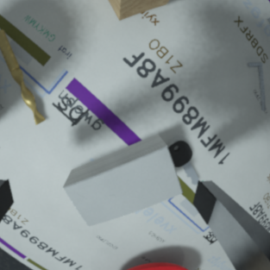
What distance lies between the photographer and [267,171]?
0.153 metres

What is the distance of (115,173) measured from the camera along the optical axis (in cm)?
10.6

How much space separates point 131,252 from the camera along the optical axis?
162 mm

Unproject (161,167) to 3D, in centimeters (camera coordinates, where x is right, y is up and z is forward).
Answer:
(1.5, -1.9, 10.8)

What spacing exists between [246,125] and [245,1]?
104 millimetres

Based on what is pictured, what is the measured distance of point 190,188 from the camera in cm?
14.7

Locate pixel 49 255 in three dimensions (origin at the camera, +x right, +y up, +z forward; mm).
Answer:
(-86, -129, 156)

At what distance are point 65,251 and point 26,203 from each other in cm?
6.6

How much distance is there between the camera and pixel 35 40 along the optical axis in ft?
0.345

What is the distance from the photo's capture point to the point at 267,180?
0.157 metres

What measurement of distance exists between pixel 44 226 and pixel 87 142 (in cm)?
9.5

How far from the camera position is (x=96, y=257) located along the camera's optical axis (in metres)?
0.161

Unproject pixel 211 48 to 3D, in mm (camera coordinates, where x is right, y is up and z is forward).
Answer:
(57, 61, 119)

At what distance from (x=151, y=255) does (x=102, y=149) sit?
4.90 inches

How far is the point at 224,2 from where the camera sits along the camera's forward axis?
0.110 meters

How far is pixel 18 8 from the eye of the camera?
0.096 metres
